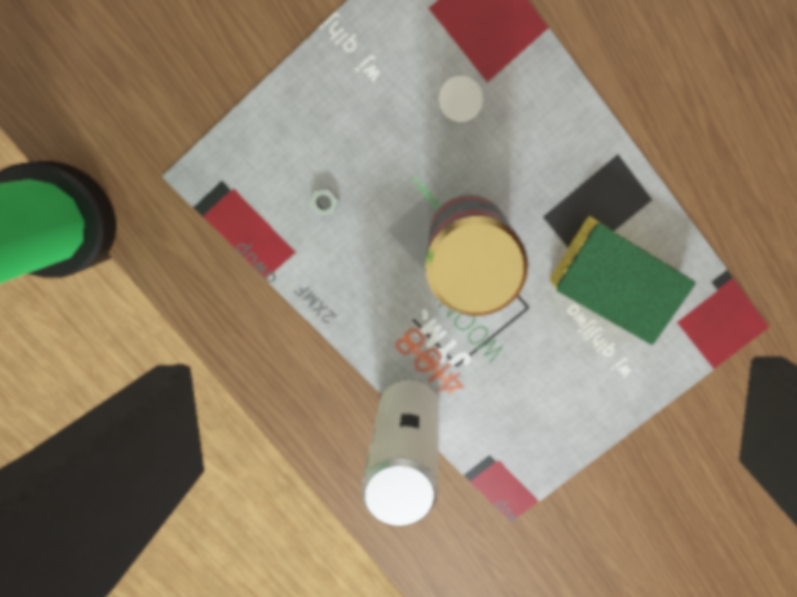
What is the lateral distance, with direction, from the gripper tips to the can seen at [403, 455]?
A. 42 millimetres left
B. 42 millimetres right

A.

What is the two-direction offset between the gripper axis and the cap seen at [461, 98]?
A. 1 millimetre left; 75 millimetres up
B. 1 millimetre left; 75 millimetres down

A.

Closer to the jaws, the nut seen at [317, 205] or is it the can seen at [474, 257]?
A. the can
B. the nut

A.

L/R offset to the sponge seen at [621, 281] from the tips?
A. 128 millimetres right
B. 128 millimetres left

A.

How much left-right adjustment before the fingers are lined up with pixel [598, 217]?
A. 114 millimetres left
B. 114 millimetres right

B.

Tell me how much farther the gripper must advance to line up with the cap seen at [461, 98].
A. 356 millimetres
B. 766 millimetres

A.

